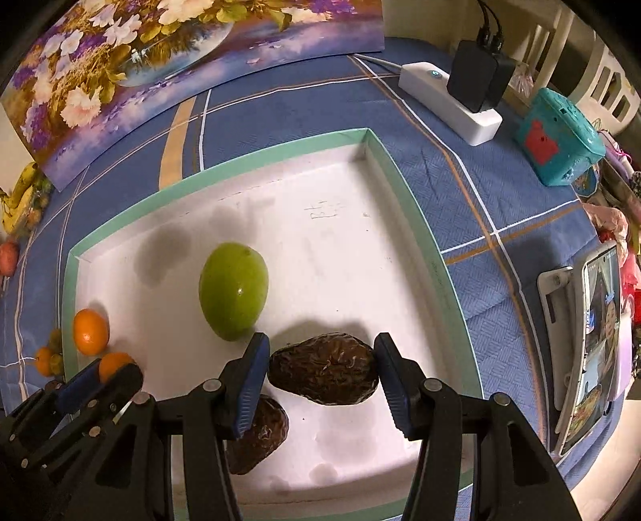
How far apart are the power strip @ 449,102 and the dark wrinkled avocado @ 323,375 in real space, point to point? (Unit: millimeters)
243mm

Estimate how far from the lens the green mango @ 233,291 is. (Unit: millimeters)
113mm

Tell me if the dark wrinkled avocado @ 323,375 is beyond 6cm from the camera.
yes

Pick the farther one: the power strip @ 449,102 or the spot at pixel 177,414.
the power strip @ 449,102

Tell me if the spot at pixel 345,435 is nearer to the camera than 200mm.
yes

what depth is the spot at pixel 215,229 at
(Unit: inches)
6.3in

